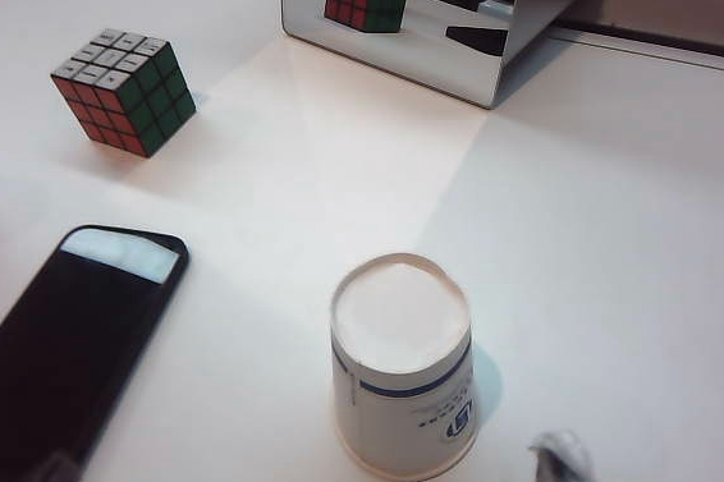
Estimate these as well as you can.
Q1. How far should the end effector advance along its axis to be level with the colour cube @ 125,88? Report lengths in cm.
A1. 30 cm.

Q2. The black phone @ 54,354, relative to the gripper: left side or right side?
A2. That's left.

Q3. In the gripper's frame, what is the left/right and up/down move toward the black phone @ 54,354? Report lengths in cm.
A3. Go 15 cm to the left and 13 cm down.

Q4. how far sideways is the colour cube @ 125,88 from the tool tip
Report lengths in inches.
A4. 6 in to the left.

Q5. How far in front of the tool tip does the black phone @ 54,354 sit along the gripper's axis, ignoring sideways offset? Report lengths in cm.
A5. 16 cm ahead.

